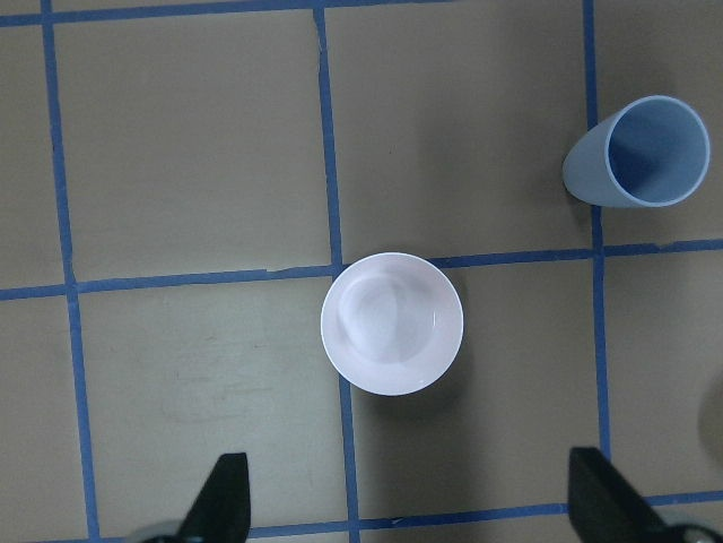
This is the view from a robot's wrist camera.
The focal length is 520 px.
the cup near (646,157) distance along gripper axis:
294mm.
shift to point the jaws at the cup near (646,157):
221mm to the right; 122mm up.
